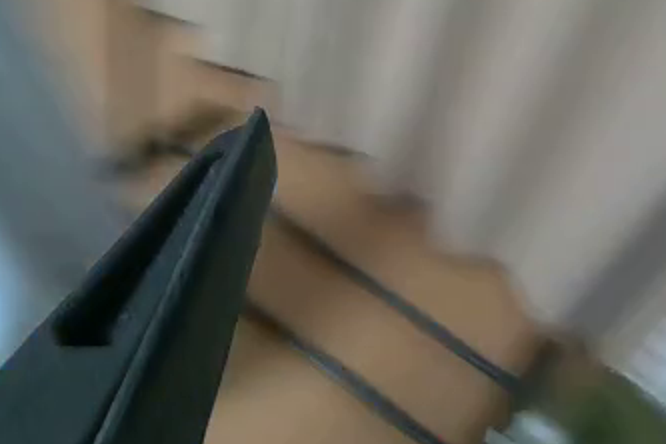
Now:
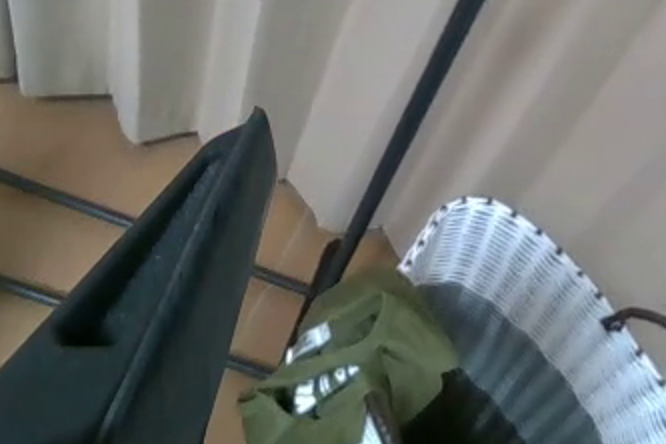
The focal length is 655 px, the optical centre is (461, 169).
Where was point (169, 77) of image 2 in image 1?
[434, 148]
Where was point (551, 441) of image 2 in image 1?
out of view
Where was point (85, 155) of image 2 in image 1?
[346, 205]
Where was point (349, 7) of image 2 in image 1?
[624, 106]
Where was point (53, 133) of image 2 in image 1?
[325, 181]
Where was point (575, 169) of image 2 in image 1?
out of view
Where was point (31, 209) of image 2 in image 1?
[293, 244]
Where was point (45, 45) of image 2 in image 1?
[338, 103]
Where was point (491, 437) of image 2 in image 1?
out of view
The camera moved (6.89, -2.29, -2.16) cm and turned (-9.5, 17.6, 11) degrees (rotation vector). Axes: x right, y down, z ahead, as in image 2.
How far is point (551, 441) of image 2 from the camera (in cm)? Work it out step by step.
Same point in image 1: out of view, so can't triangulate
Estimated depth ≈ 86.2 cm
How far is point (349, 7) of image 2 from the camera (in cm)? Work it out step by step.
Same point in image 1: (624, 106)
Lens distortion: small
Without the rotation = (624, 106) rotated by (9.5, -17.6, -11) degrees = (397, -15)
Shift in x = 397 - 349 = 48 px
Pixels from centre = 397 - 461 = -64 px
Depth = (focal length × move right - pixels from centre × move ahead) / shift = (655 × 6.89 - (-64) × (-2.16)) / 48 = (4512.95 - 138.24) / 48 = 4374.71 / 48 = 91.1 cm
